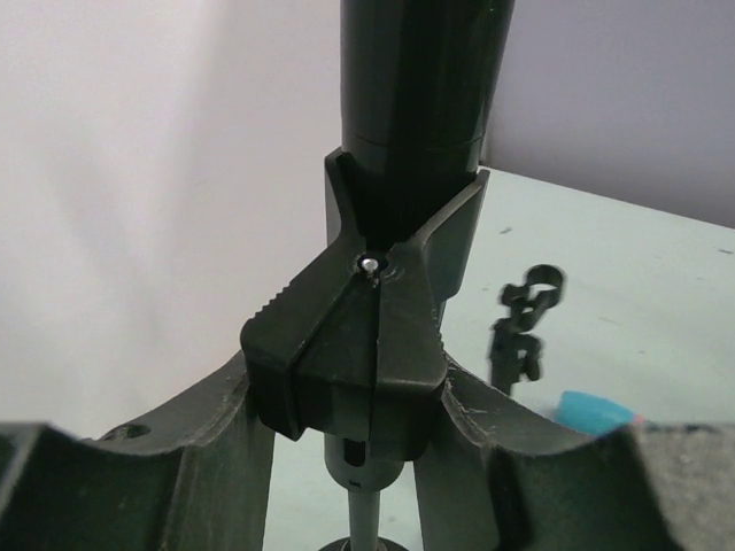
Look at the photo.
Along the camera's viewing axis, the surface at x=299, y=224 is 616 mm out.
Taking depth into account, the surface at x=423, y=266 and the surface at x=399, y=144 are 29 mm apart.
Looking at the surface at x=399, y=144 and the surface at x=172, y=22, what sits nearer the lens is the surface at x=399, y=144.
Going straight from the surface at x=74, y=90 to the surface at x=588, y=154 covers 726 mm.
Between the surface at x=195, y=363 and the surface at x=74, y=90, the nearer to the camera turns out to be the surface at x=74, y=90.
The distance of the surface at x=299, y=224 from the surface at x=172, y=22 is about 267 mm.
